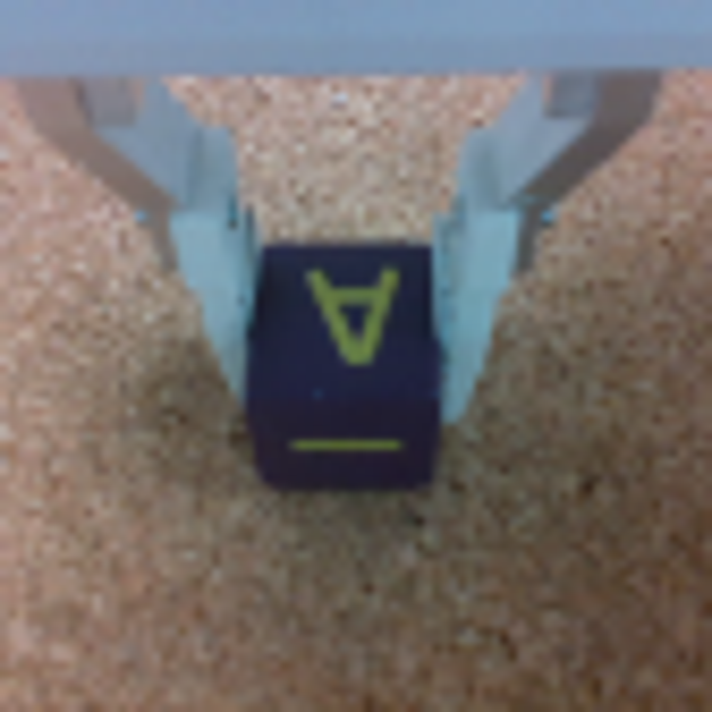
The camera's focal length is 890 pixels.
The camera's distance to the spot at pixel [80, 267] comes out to 8 inches.
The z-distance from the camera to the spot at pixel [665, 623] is 6 inches.
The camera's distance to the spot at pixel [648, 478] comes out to 7 inches.
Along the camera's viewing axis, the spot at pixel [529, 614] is 6 inches out.
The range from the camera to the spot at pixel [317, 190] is 9 inches.
